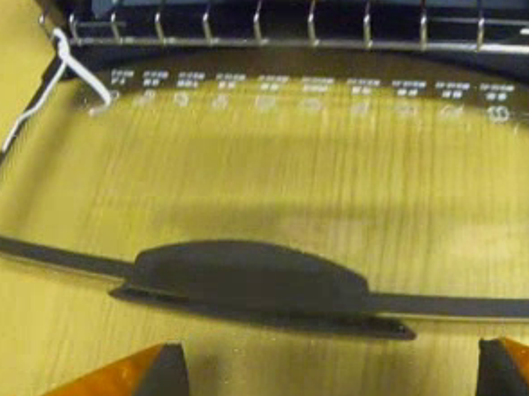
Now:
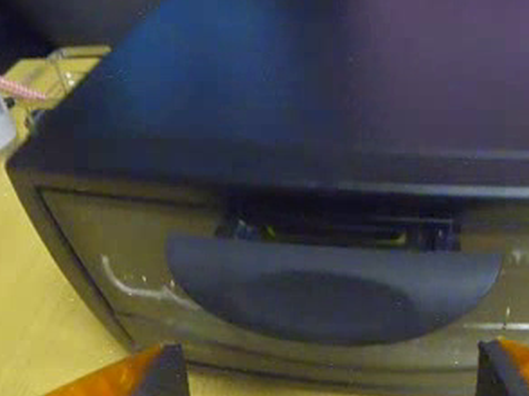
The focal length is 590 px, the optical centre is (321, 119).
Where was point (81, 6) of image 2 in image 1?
out of view
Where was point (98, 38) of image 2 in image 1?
out of view
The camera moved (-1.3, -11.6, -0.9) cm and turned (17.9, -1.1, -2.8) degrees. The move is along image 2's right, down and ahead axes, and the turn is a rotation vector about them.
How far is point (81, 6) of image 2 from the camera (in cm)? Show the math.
Same point in image 1: out of view, so can't triangulate
Depth by eye ≈ 74.1 cm
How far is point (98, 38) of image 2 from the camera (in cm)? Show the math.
Same point in image 1: out of view, so can't triangulate
Depth by eye ≈ 77.2 cm
